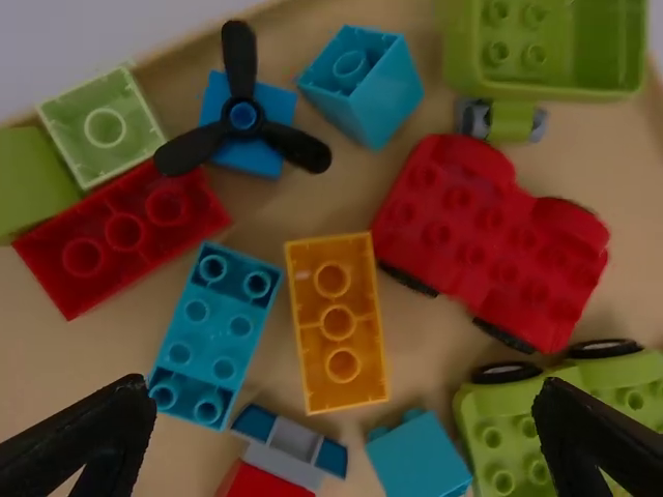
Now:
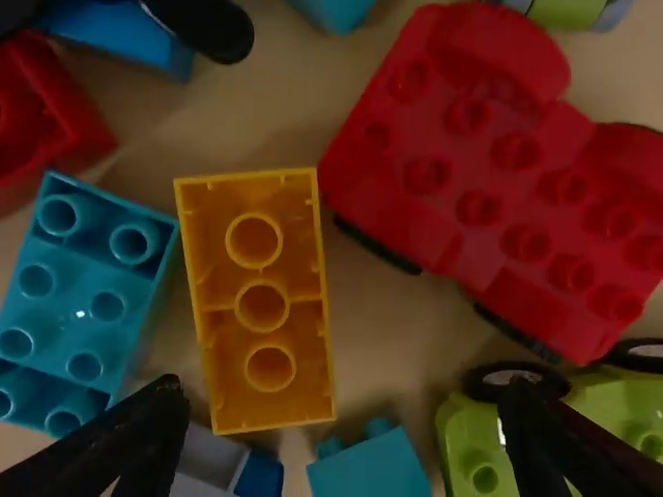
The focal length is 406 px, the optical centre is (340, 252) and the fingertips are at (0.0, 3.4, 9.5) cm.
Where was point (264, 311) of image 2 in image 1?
[338, 327]
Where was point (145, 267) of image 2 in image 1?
[260, 301]
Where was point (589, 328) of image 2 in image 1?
[550, 328]
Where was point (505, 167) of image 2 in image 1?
[484, 228]
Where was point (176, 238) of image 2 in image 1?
[282, 281]
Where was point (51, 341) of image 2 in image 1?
[202, 351]
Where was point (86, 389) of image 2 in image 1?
[217, 388]
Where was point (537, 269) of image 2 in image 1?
[513, 290]
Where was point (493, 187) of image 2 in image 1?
[479, 240]
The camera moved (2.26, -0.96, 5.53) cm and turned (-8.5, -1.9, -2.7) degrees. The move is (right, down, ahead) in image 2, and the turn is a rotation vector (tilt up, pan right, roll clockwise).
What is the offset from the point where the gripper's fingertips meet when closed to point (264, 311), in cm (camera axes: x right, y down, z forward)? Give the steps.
In image 1: (338, 327)
Lens distortion: small
Corrected for the turn = (338, 327) rotated by (8.5, 1.9, 2.7) degrees = (349, 266)
Shift in x = 349 - 264 = 85 px
Pixels from centre = 349 - 340 = 9 px
Depth = (focal length * move right - pixels from centre * move ahead) / shift = (406 * 2.26 - 9 * 5.53) / 85 = (917.56 - 49.77) / 85 = 867.79 / 85 = 10.2 cm
Right of the camera = (x - centre x) * depth / focal length = (264 - 340) * 10.2 / 406 = -1.9 cm
Down from the camera = (y - centre y) * depth / focal length = (311 - 252) * 10.2 / 406 = 1.5 cm
Offset = (right, down, depth) - fingertips = (-1.9, 1.5, 10.2) - (0.0, 3.4, 9.5) = (-1.9, -1.9, 0.7) cm
Would closing now pinch that exact spot? no
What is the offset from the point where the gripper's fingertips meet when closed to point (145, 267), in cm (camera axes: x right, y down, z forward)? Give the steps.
In image 1: (260, 301)
Lens distortion: small
Corrected for the turn = (260, 301) rotated by (8.5, 1.9, 2.7) degrees = (274, 237)
Shift in x = 274 - 145 = 129 px
Pixels from centre = 274 - 340 = -66 px
Depth = (focal length * move right - pixels from centre * move ahead) / shift = (406 * 2.26 - (-66) * 5.53) / 129 = (917.56 - (-364.98)) / 129 = 1282.54 / 129 = 9.9 cm
Right of the camera = (x - centre x) * depth / focal length = (145 - 340) * 9.9 / 406 = -4.8 cm
Down from the camera = (y - centre y) * depth / focal length = (267 - 252) * 9.9 / 406 = 0.4 cm
Offset = (right, down, depth) - fingertips = (-4.8, 0.4, 9.9) - (0.0, 3.4, 9.5) = (-4.8, -3.0, 0.4) cm
Would closing now pinch that exact spot? no
